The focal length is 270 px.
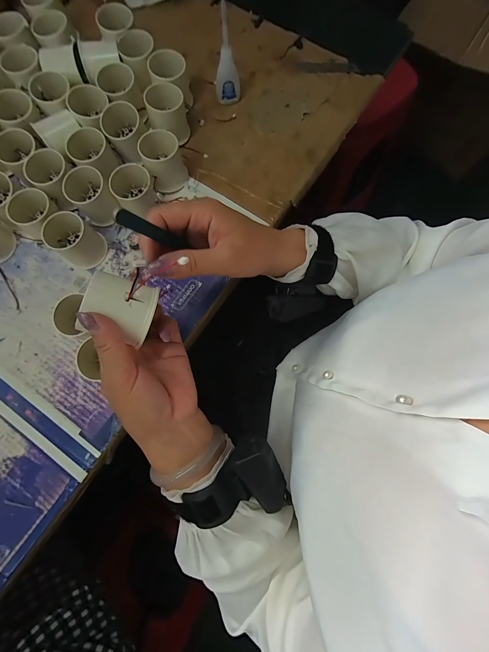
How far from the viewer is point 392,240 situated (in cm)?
29.2

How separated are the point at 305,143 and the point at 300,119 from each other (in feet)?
0.144

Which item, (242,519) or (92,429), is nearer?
(242,519)

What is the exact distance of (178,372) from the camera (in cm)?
24.0

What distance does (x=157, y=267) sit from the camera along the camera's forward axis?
0.661 ft

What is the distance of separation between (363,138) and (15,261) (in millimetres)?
1316

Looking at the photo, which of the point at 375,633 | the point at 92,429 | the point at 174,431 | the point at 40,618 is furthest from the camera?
the point at 40,618

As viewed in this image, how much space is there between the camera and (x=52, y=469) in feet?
1.036

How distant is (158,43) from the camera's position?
1.468 ft

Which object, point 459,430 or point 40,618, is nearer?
point 459,430

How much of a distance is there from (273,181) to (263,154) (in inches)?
1.83

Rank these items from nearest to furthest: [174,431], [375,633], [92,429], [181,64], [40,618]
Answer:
[375,633] < [174,431] < [92,429] < [181,64] < [40,618]

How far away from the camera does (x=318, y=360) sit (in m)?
0.283

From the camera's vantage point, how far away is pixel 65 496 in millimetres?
313

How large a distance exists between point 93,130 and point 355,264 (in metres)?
0.373

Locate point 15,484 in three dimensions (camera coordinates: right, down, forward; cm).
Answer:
(-26.7, 18.4, 31.4)

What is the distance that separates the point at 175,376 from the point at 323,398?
135 mm

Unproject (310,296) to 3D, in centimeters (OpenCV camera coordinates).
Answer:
(7.4, -3.4, 30.3)

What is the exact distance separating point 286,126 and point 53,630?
0.844 m

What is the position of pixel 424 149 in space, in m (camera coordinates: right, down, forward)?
(0.754, -0.737, 1.129)

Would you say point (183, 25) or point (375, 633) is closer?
point (375, 633)

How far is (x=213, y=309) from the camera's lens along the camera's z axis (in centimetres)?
35.3

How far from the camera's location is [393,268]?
0.299m
